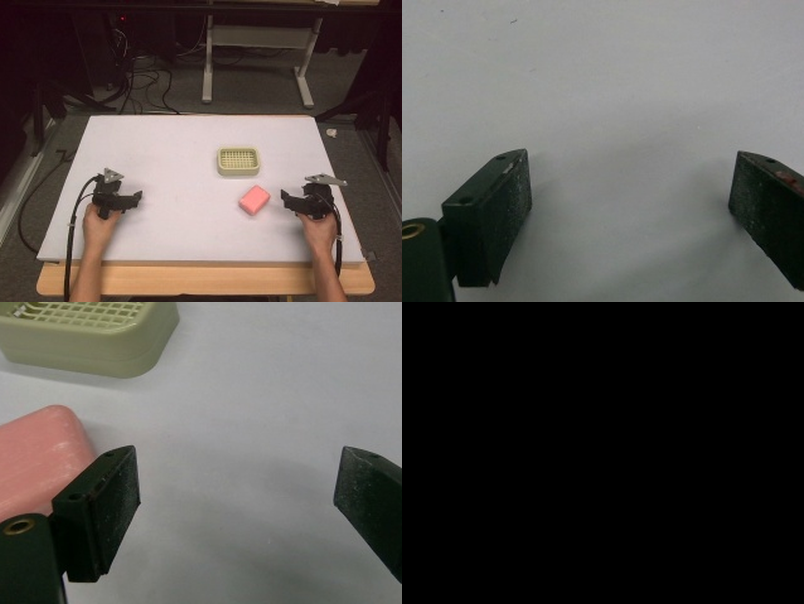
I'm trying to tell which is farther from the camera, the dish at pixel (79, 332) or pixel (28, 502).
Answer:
The dish at pixel (79, 332)
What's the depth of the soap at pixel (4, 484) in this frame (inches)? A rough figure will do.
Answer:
Approximately 5 in
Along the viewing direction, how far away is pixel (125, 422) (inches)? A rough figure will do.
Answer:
Approximately 7 in
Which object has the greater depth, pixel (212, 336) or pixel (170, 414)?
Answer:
Pixel (212, 336)
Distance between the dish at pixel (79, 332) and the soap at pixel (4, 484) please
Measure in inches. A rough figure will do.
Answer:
Approximately 4 in
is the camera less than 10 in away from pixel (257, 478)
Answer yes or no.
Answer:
Yes
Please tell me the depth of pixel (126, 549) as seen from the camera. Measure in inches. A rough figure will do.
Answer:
Approximately 5 in
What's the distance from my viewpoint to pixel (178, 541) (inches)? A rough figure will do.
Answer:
Approximately 5 in
